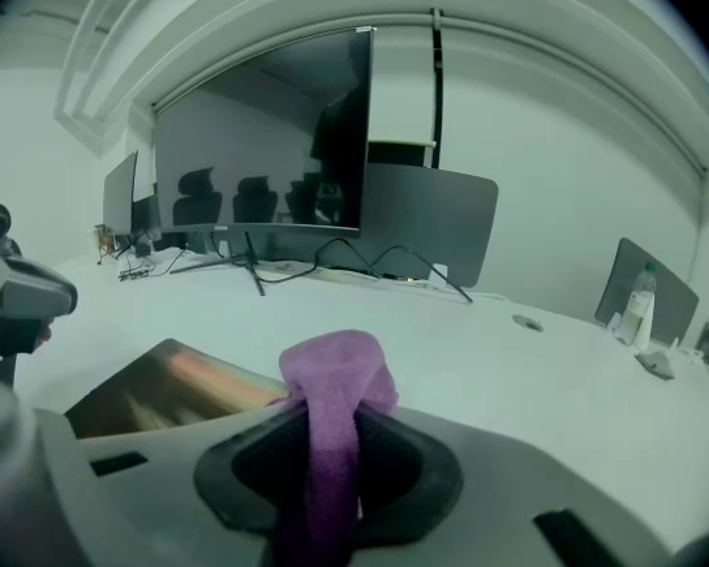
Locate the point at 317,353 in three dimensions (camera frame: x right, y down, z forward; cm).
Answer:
(-2.1, 4.0, 10.7)

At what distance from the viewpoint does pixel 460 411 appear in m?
0.138

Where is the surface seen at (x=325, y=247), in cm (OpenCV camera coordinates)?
(-7.1, -9.0, 47.7)

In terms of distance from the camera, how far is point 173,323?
0.204m

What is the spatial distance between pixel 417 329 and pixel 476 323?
0.117 meters

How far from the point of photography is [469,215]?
37.1 centimetres

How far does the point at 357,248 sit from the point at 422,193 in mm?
184

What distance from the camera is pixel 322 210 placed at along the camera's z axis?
1.003ft

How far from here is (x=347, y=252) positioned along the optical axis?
18.43 inches

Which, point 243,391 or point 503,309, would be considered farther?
point 503,309

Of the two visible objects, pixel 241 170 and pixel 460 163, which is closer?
pixel 241 170

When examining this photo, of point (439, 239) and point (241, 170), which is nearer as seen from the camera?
point (241, 170)

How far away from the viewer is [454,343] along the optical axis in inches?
9.36

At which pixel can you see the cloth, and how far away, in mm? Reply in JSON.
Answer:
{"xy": [336, 376], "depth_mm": 94}

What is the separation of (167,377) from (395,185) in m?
0.466

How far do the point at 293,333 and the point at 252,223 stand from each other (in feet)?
0.814

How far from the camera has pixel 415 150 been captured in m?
0.608

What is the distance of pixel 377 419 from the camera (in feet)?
0.255
